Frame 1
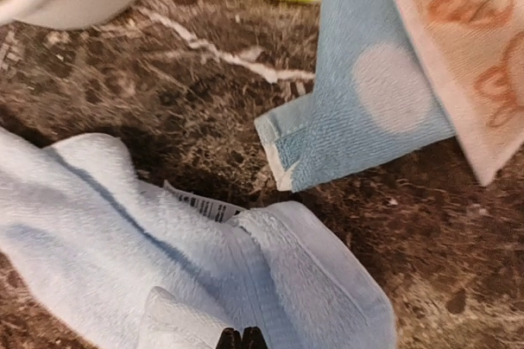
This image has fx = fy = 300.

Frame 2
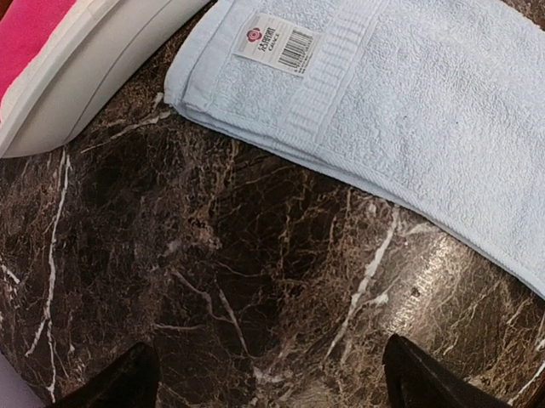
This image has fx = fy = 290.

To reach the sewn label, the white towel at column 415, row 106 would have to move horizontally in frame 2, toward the left.
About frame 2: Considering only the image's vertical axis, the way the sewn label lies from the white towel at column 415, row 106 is up.
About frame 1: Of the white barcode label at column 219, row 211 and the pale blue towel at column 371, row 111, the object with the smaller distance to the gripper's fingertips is the white barcode label.
